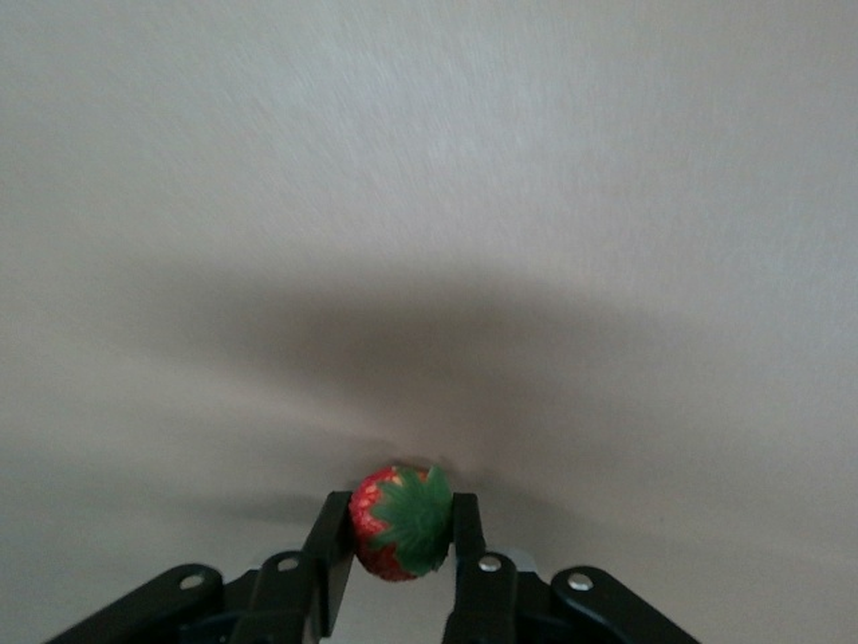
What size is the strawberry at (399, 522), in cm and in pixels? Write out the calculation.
Real span ≈ 3.0 cm
Edge pixels: (398, 580), (401, 468)
Span in pixels = √((401 - 398)² + (580 - 468)²) = 112 px
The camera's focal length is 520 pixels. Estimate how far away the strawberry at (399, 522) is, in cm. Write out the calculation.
Depth = focal length · real span / span in pixels = 520 · 3.0 / 112 = 13.9 cm
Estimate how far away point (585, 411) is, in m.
0.154
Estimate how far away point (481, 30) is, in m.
0.133
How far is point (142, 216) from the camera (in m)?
0.142
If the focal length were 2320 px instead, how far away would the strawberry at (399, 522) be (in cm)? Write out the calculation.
Depth = focal length · real span / span in pixels = 2320 · 3.0 / 112 = 62.1 cm
